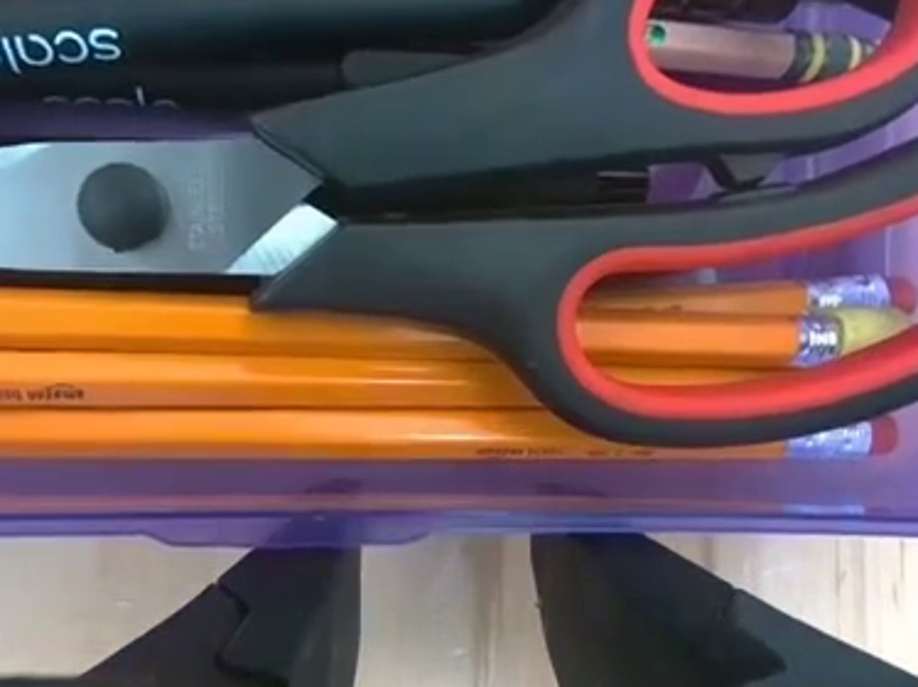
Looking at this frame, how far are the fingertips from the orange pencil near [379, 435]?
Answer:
2.1 cm.
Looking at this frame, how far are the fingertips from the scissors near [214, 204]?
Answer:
5.1 cm.
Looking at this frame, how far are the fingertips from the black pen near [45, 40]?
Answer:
7.5 cm.
